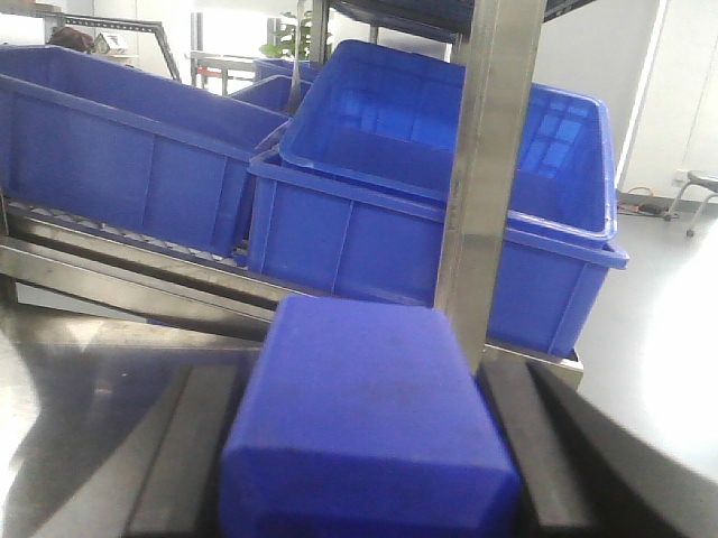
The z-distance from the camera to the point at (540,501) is 2.9in.
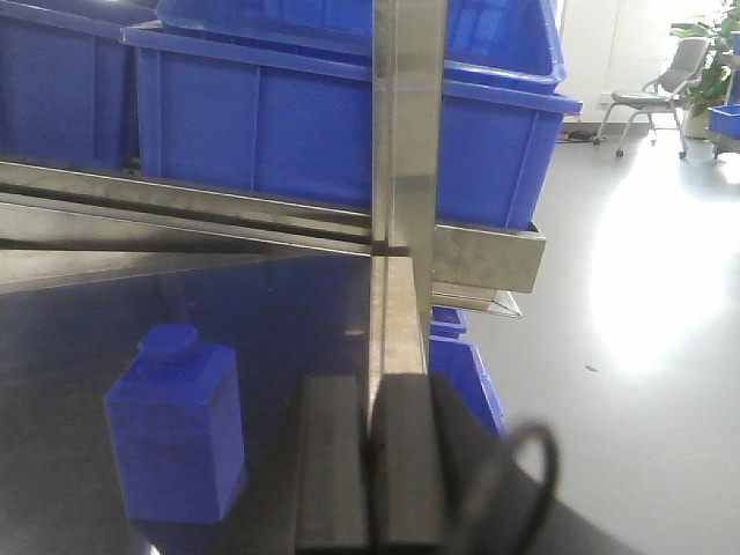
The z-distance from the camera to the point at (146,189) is 23.9in.
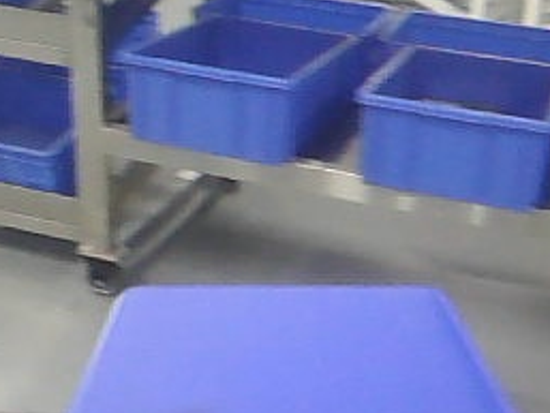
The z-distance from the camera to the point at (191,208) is 104.1in.
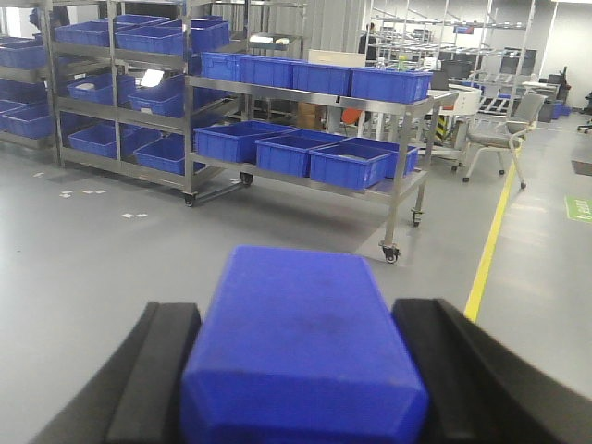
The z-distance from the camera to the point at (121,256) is 91.2in.
